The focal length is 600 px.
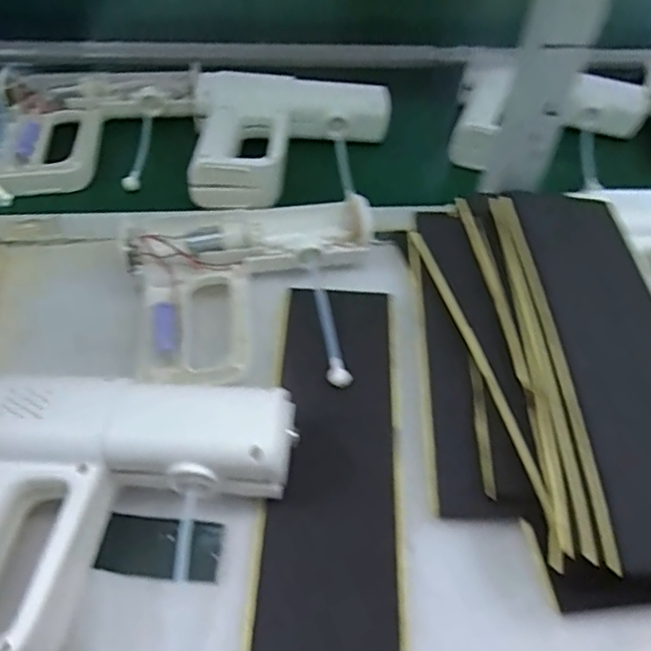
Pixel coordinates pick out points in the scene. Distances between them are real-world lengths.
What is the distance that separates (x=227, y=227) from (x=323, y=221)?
0.301 feet

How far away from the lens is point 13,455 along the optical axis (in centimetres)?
37.4

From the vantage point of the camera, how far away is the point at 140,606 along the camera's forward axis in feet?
1.23

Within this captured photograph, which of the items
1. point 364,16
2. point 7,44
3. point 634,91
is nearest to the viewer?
point 634,91

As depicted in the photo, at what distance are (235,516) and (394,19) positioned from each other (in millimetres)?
1121

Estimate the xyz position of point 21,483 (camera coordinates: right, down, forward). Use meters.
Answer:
(-0.184, 0.095, 0.366)

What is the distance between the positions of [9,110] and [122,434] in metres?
0.47

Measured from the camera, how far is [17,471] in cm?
36.9

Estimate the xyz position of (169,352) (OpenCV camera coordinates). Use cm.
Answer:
(-12.0, 2.1, 46.5)

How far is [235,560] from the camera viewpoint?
0.39 m

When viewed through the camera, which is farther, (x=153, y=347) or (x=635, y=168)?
(x=635, y=168)

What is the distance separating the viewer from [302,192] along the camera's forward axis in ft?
2.31

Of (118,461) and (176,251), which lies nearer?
(118,461)

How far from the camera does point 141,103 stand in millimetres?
671

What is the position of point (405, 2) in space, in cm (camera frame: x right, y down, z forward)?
(15.7, -63.5, 119.0)

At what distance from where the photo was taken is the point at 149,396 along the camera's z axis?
387 mm

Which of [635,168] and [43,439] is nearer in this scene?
[43,439]

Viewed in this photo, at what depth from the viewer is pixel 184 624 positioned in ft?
1.22

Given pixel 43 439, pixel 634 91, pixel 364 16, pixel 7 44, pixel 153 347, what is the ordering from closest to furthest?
pixel 43 439
pixel 153 347
pixel 634 91
pixel 7 44
pixel 364 16

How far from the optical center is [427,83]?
892mm

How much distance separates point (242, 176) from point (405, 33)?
86.2cm

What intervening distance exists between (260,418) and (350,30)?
1.01 metres

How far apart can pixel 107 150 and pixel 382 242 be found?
0.30 m
